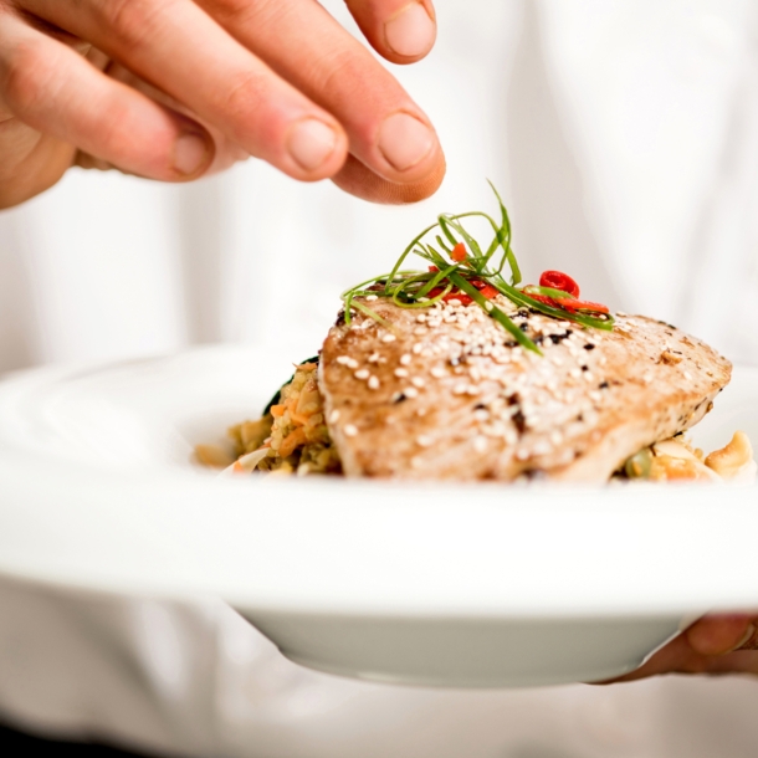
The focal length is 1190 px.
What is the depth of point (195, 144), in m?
0.25
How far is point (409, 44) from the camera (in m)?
0.28
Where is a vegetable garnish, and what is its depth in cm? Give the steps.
Location: (476, 278)
Edges: (347, 291), (605, 306)
Size in pixels = √((605 − 347)² + (306 − 291)²) = 258 px
Real size ≈ 6.3 cm
Depth = focal length × real size ÷ size in pixels = 1190 × 6.3 ÷ 258 = 29.1 cm
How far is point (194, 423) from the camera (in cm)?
32.0
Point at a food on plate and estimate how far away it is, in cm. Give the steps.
Location: (493, 379)
Edges: (240, 424), (721, 387)
Size in pixels = √((721 − 240)² + (424 − 387)²) = 482 px
Real size ≈ 10.3 cm
Depth = focal length × real size ÷ size in pixels = 1190 × 10.3 ÷ 482 = 25.4 cm
